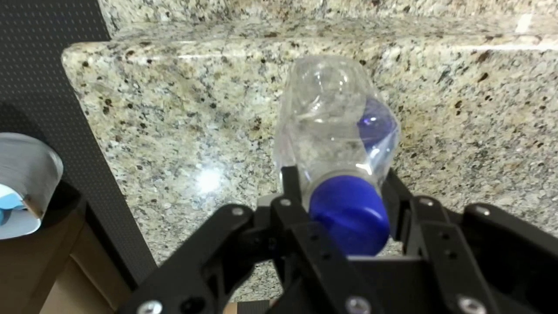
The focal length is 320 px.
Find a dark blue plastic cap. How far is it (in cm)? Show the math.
Pixel: (347, 208)
Edges: (323, 182), (383, 246)
Size in pixels = √((383 − 323)² + (246 − 182)²) = 88 px
True size ≈ 3.4 cm
Depth = focal length × true size / size in pixels = 320 × 3.4 / 88 = 12.4 cm
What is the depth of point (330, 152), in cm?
14.8
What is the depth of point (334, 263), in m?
0.085
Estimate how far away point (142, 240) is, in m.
2.020
